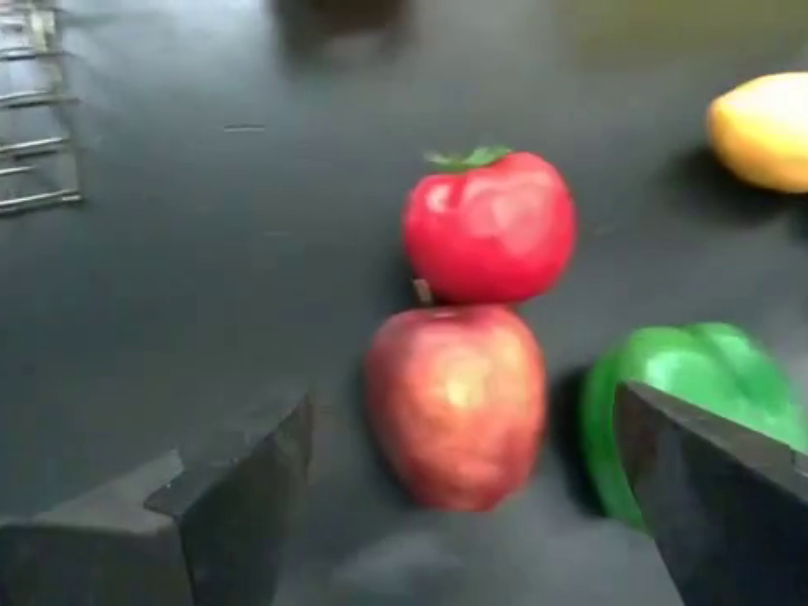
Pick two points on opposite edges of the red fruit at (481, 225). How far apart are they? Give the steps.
Actual size ~ 6.7 cm
Edge pixels: (404, 225), (574, 225)
Apparent size = 574 - 404 = 170 px
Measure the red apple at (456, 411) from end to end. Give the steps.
Actual size ~ 7.0 cm
Edge pixels: (451, 307), (462, 508)
Apparent size = sqrt((462 - 451)**2 + (508 - 307)**2) = 201 px
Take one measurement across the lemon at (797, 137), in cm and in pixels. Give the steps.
Actual size ~ 5.8 cm
Edge pixels: (797, 73), (797, 192)
Apparent size = 192 - 73 = 119 px
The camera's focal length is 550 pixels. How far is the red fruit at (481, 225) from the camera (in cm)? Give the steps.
Distance from the camera = focal length * actual size / apparent size = 550 * 6.7 / 170 = 21.7 cm
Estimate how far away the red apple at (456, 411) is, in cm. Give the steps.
Distance from the camera = focal length * actual size / apparent size = 550 * 7.0 / 201 = 19.2 cm
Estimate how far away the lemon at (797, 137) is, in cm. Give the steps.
Distance from the camera = focal length * actual size / apparent size = 550 * 5.8 / 119 = 26.8 cm
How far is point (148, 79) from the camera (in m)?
0.27
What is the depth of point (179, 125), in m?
0.27
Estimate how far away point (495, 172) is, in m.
0.21
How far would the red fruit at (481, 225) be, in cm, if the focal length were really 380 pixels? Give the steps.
Distance from the camera = focal length * actual size / apparent size = 380 * 6.7 / 170 = 15.0 cm
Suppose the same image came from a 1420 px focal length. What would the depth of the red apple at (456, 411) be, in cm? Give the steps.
Distance from the camera = focal length * actual size / apparent size = 1420 * 7.0 / 201 = 49.5 cm
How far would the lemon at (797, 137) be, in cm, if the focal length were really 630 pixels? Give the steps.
Distance from the camera = focal length * actual size / apparent size = 630 * 5.8 / 119 = 30.7 cm
